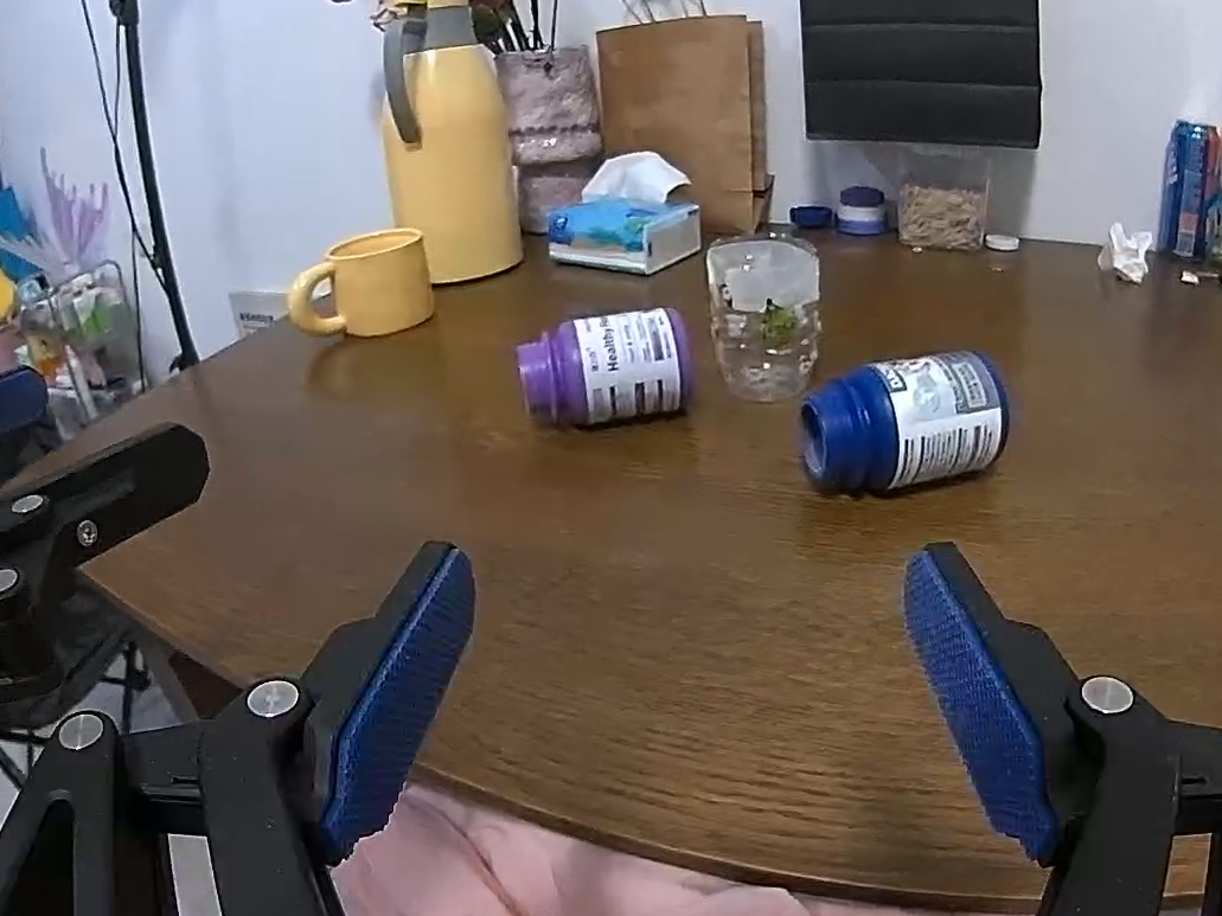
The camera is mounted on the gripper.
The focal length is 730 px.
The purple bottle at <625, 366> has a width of 6 cm.
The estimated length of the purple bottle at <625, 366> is 10 cm.
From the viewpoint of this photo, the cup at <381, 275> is 59 cm away.
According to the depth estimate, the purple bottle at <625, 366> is 41 cm from the camera.
